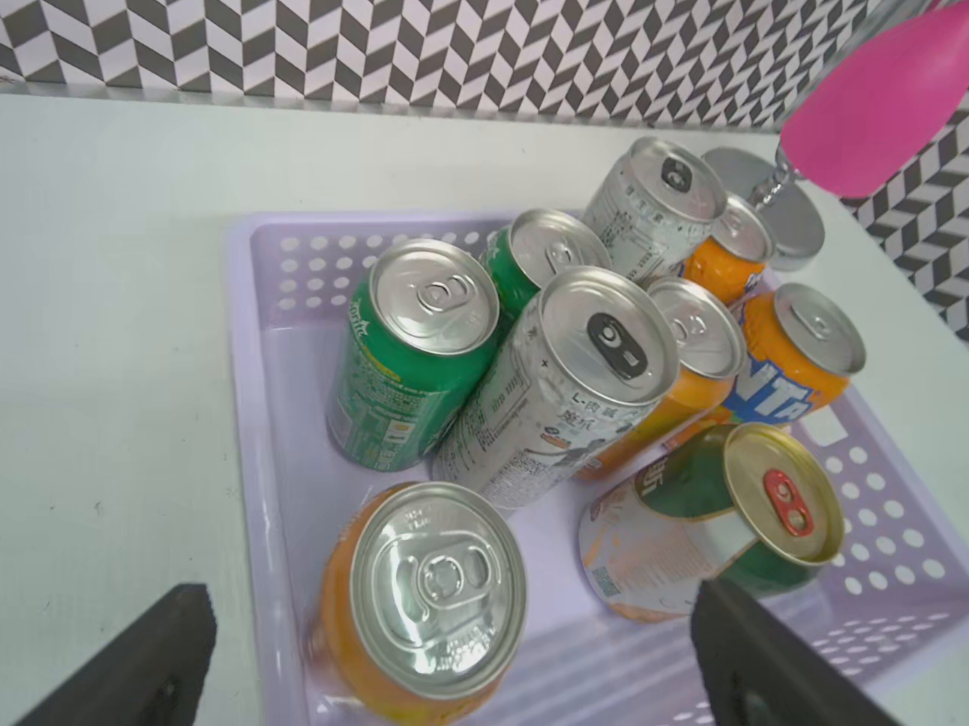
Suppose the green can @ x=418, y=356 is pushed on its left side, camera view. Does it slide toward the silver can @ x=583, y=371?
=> Yes
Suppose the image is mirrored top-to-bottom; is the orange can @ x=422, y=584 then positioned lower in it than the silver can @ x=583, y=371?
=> No
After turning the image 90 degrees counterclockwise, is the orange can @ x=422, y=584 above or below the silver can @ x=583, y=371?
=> Below
